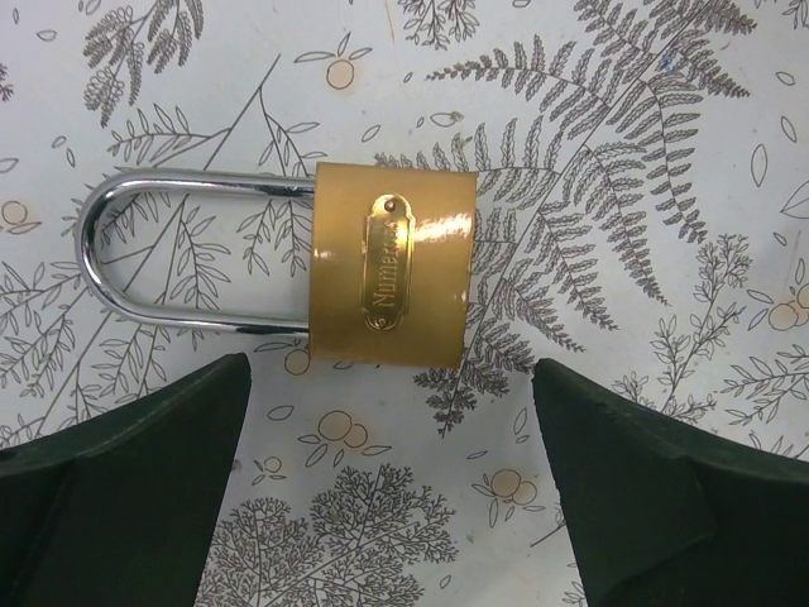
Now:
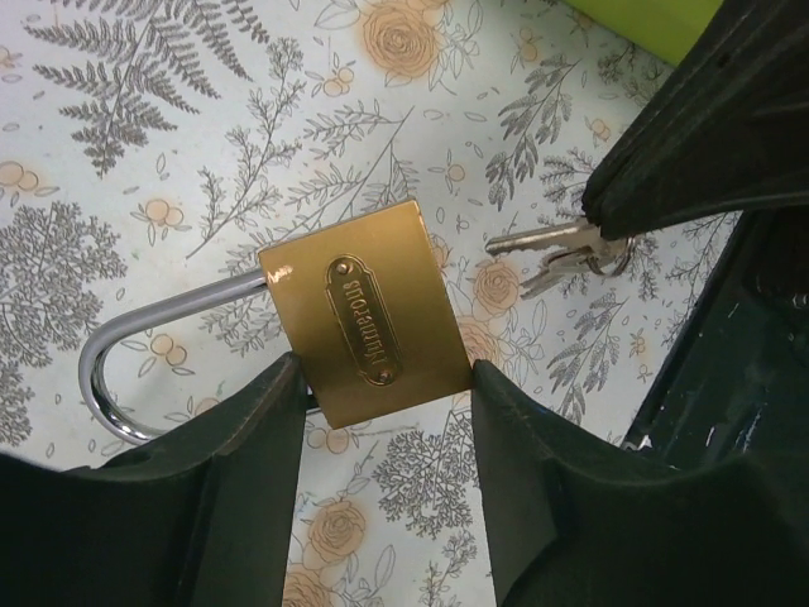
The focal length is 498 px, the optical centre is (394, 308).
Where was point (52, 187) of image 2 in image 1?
[383, 446]
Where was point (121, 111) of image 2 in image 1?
[481, 346]
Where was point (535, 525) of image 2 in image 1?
on the gripper
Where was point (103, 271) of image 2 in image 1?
[429, 553]
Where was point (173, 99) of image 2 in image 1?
[552, 329]
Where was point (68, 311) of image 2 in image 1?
[384, 595]
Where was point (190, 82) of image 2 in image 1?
[579, 305]
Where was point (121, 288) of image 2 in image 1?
[448, 576]
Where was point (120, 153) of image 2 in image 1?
[471, 405]
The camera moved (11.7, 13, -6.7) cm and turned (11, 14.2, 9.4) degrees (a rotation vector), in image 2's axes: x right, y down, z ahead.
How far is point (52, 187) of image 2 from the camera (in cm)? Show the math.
Match in image 1: (383, 446)
Lens distortion: small
Corrected for the turn = (383, 446) rotated by (-11, -14.2, -9.4) degrees = (285, 574)
Shift in y = 574 - 187 = 387 px
Pixels from centre = 574 - 308 = 266 px
Depth = (focal length * move down - pixels from centre * move ahead) / shift = (498 * 13 - 266 * (-6.7)) / 387 = (6474 - (-1782.2)) / 387 = 8256.2 / 387 = 21.3 cm
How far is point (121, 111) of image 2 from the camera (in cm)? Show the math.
Match in image 1: (481, 346)
Lens distortion: small
Corrected for the turn = (481, 346) rotated by (-11, -14.2, -9.4) degrees = (371, 439)
Shift in y = 439 - 111 = 328 px
Pixels from centre = 439 - 308 = 131 px
Depth = (focal length * move down - pixels from centre * move ahead) / shift = (498 * 13 - 131 * (-6.7)) / 328 = (6474 - (-877.7)) / 328 = 7351.7 / 328 = 22.4 cm
